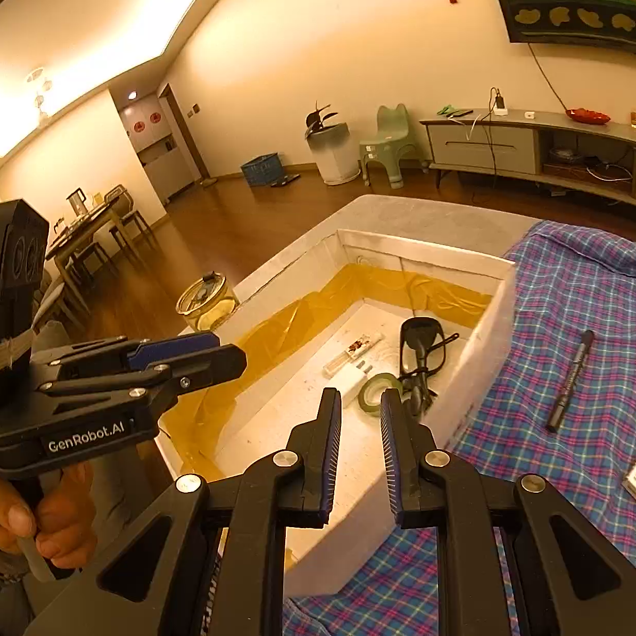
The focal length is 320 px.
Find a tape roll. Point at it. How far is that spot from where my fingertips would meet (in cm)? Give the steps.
Where the fingertips would meet: pixel (361, 402), depth ~ 12.9 cm
Tape roll: pixel (371, 397), depth ~ 32.2 cm
Ahead = object depth - fingertip depth = 32.2 - 12.9 = 19.3 cm
Right of the fingertips ~ 1.2 cm
Down from the fingertips ~ 4.9 cm
Straight-line distance = sqrt(ahead**2 + right**2 + down**2) = sqrt(19.3**2 + 1.2**2 + 4.9**2) = 19.9 cm
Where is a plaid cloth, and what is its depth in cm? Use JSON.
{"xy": [569, 260], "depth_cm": 39.3}
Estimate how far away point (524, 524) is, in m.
0.053
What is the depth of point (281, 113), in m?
2.550
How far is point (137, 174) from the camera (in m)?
3.160
